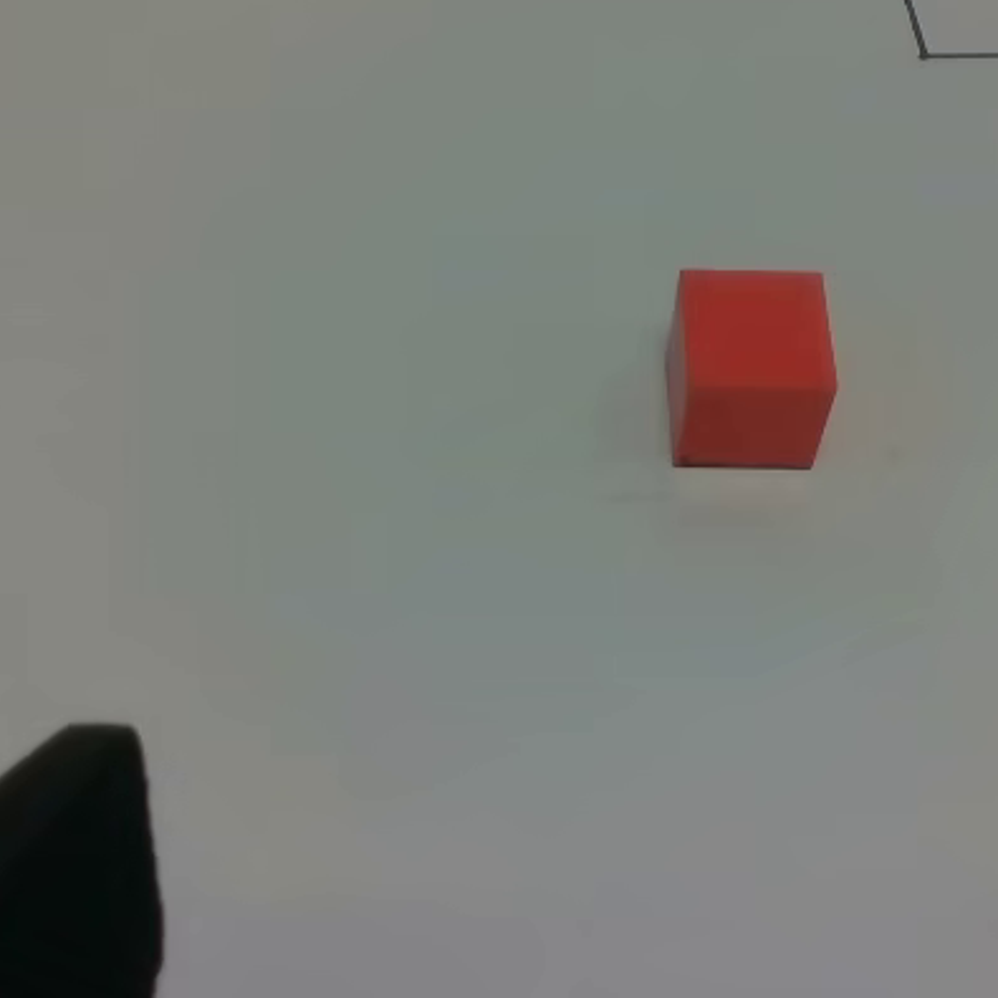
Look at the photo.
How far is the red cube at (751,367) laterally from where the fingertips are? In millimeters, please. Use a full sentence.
Lining my fingers up with the red cube at (751,367) takes a sideways move of 33 mm to the right.

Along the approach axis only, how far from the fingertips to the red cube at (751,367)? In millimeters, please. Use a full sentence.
To be level with the red cube at (751,367), the gripper must still advance 244 mm.

